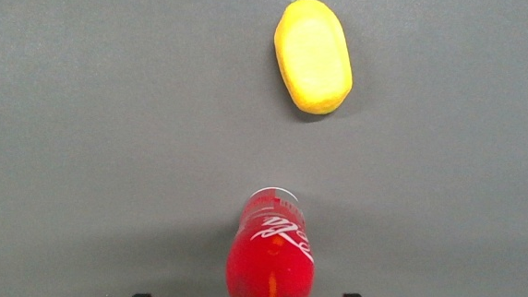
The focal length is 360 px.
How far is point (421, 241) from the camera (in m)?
0.319
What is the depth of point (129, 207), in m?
0.314
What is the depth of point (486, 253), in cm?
32.1
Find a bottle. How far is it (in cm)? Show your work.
Location: (270, 264)
Opposite edges: (228, 291), (310, 291)
Apparent size = 310 − 228 = 82 px
Real size ≈ 4.2 cm
Distance from the camera = focal length × real size / apparent size = 360 × 4.2 / 82 = 18.4 cm
